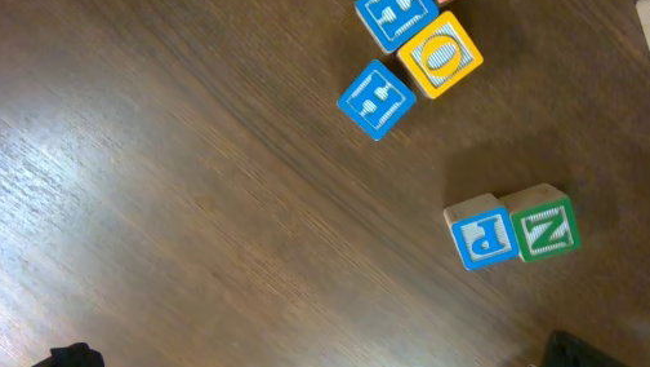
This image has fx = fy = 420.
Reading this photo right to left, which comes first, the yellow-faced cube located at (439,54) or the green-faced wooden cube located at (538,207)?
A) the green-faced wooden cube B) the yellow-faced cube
A
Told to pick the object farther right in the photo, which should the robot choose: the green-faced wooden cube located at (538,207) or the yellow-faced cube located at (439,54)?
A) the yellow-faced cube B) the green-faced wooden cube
B
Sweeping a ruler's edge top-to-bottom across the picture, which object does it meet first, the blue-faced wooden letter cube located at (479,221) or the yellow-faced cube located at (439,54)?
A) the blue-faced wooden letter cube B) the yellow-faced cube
B
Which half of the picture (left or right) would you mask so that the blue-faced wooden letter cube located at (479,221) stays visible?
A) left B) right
A
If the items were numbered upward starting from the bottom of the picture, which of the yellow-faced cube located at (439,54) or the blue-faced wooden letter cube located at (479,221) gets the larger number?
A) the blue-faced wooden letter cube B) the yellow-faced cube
B
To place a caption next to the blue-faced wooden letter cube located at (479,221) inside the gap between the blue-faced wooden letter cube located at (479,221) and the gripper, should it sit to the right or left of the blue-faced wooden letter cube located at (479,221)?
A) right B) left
B
